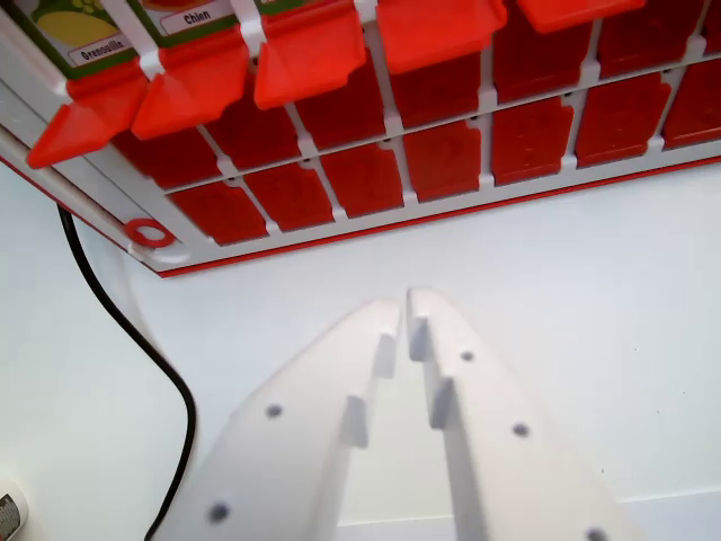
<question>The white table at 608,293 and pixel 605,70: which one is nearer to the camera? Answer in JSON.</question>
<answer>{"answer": "pixel 605,70"}</answer>
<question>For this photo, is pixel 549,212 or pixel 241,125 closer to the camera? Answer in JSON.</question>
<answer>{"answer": "pixel 241,125"}</answer>
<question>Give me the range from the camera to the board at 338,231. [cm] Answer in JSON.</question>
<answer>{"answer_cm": 17.7}</answer>
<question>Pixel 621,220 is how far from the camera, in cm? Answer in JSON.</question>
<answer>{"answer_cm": 16.7}</answer>
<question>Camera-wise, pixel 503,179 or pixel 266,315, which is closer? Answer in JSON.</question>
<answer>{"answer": "pixel 503,179"}</answer>
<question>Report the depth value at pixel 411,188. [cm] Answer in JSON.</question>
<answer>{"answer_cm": 16.0}</answer>
